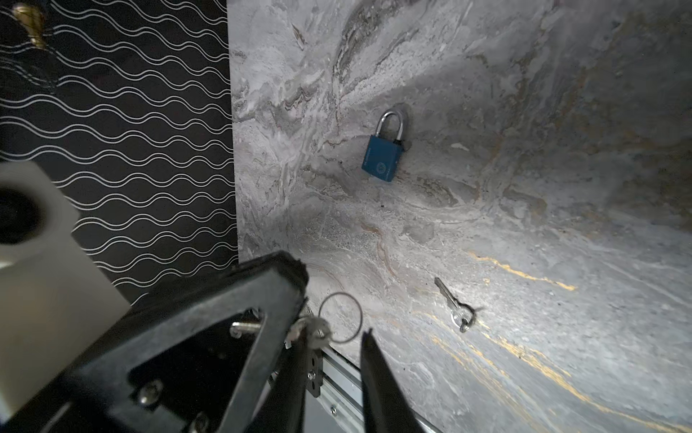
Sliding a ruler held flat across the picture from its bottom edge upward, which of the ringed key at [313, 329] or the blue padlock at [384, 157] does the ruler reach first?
The ringed key.
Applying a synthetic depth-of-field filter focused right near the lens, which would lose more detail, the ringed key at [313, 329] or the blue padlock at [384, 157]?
The blue padlock.
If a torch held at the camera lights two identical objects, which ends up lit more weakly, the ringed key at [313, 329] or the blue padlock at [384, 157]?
The blue padlock.
